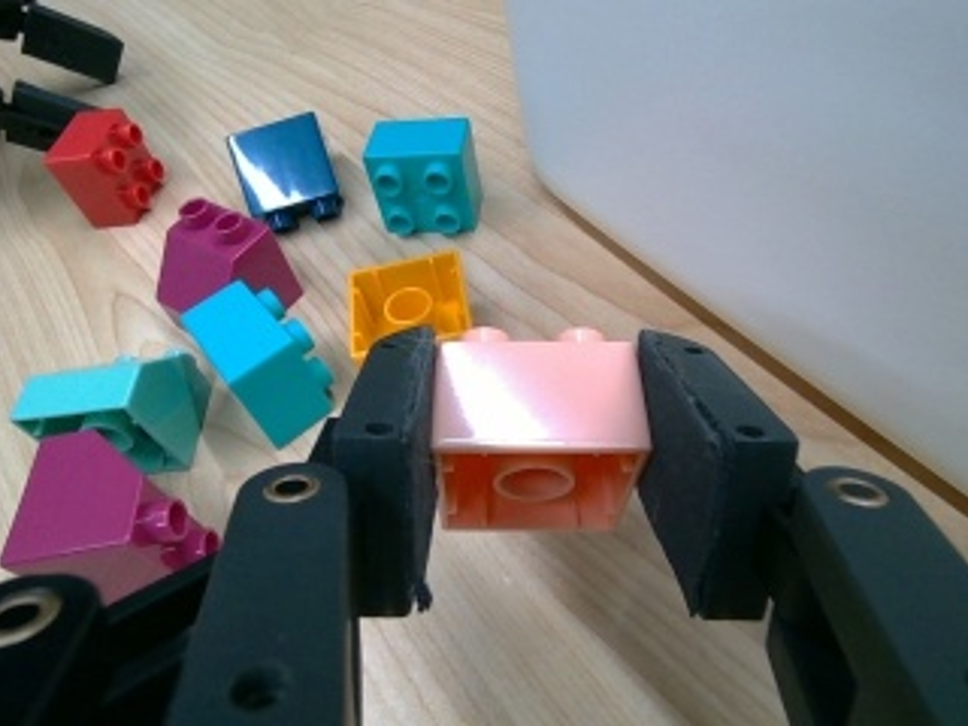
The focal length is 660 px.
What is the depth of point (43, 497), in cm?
14.3
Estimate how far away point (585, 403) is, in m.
0.099
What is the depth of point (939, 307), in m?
0.111
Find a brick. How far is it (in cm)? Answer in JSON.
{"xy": [530, 397], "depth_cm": 9.9}
